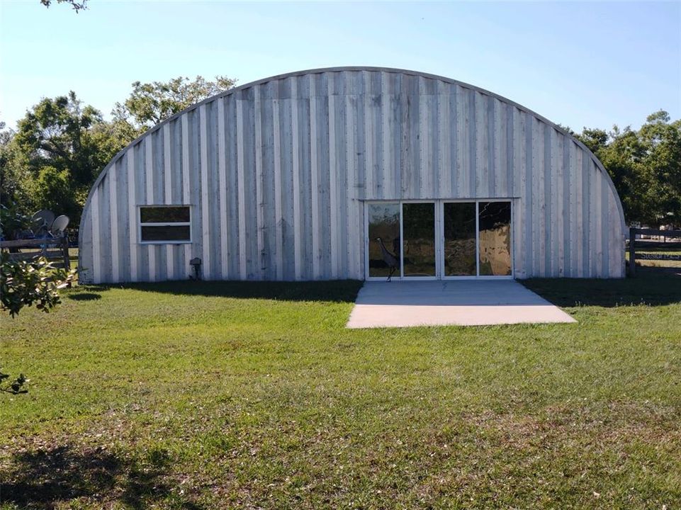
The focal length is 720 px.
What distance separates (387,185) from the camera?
1794 centimetres

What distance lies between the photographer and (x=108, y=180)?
1845cm

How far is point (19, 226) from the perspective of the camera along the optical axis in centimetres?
537

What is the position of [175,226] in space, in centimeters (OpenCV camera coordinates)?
(-423, -73, 1845)

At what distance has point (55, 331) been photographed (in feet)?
35.8

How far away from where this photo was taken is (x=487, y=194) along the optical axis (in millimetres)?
17844

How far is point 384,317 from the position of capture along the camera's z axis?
11922mm

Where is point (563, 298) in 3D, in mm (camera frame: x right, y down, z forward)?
(4250, 832, 13766)

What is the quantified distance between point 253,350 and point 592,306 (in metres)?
6.49

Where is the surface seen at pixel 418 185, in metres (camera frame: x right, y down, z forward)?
(1.94, -1.74, 17.92)

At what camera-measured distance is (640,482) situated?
186 inches

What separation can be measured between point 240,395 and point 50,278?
2.32 meters

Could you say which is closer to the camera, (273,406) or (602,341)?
(273,406)

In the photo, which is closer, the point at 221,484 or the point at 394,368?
the point at 221,484

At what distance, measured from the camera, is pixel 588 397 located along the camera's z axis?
21.5ft

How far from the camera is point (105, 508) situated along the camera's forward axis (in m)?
4.54

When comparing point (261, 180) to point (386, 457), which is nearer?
point (386, 457)

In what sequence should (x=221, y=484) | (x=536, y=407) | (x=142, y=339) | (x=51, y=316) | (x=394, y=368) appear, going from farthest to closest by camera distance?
(x=51, y=316)
(x=142, y=339)
(x=394, y=368)
(x=536, y=407)
(x=221, y=484)

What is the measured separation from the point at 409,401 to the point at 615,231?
42.0 feet

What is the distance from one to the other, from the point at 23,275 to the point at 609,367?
576 centimetres

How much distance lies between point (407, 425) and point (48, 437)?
290 cm

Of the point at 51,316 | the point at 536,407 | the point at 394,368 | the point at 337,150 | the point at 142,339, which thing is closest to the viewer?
the point at 536,407

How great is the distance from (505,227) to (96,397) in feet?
42.7
